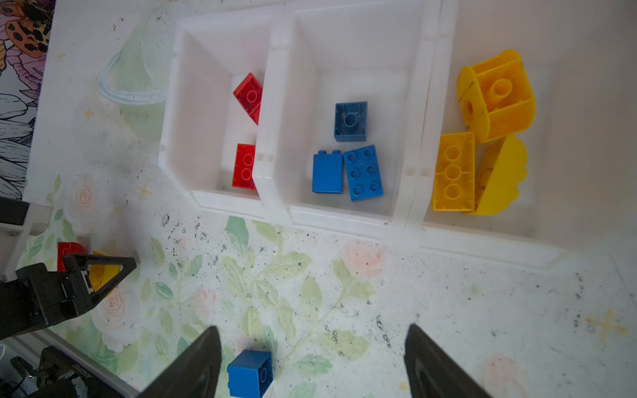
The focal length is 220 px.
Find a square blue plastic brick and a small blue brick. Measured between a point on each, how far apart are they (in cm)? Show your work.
Square blue plastic brick: at (250, 375), depth ≈ 24.1 cm
Small blue brick: at (350, 119), depth ≈ 22.8 cm
Difference across the image ≈ 27.4 cm
Depth difference = 24.1 − 22.8 = 1.3 cm
Total distance = √(difference across the image² + depth difference²) = √(27.4² + 1.3²) = 27.4 cm
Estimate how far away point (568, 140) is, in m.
0.172
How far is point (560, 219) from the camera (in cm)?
17.0
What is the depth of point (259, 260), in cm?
27.7
